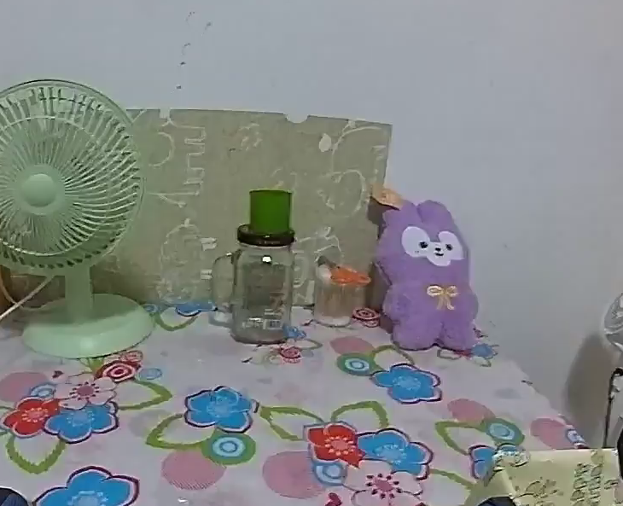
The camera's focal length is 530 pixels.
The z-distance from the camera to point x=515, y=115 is 773 mm.
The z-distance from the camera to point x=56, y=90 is 457 mm.
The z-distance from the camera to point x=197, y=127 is 703 mm.
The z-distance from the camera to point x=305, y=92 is 716 mm.
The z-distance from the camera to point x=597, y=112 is 793 mm.
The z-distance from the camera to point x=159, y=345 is 616 mm.
